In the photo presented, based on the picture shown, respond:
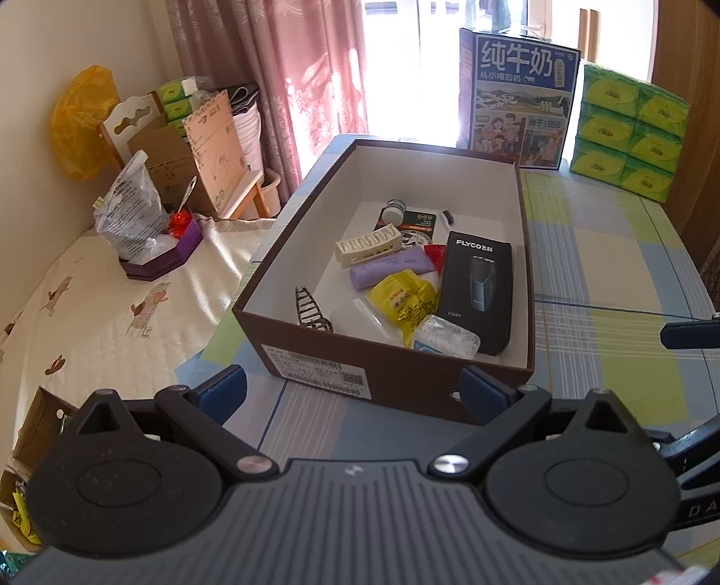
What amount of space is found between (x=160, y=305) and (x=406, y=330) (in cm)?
74.5

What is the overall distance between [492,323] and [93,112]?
1470 millimetres

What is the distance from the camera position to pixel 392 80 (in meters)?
1.419

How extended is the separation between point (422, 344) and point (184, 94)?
1343 millimetres

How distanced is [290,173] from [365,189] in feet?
4.278

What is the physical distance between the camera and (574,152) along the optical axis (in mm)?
559

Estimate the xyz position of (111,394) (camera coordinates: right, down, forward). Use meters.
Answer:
(-0.073, 0.033, 0.078)

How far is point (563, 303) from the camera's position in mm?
380

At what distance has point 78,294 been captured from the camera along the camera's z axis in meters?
0.902

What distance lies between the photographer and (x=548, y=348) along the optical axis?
1.116 ft

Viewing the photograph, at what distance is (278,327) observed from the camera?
26.2 cm

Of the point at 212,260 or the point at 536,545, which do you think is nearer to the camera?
the point at 536,545

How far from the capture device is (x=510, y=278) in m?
0.340

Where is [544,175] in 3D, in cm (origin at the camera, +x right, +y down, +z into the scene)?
(39.9, -22.8, 58.6)

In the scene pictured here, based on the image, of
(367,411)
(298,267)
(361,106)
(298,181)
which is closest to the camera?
(367,411)

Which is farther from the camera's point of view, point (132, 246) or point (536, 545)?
point (132, 246)

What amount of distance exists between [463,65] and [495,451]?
650mm

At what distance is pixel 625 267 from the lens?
1.321ft

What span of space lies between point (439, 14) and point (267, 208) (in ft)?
4.309

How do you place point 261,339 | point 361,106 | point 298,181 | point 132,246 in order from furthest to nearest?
point 298,181
point 361,106
point 132,246
point 261,339

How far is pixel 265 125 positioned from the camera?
5.034ft

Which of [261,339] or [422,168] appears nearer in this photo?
[261,339]

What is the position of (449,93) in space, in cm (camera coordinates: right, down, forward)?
(49.7, -98.1, 146.7)
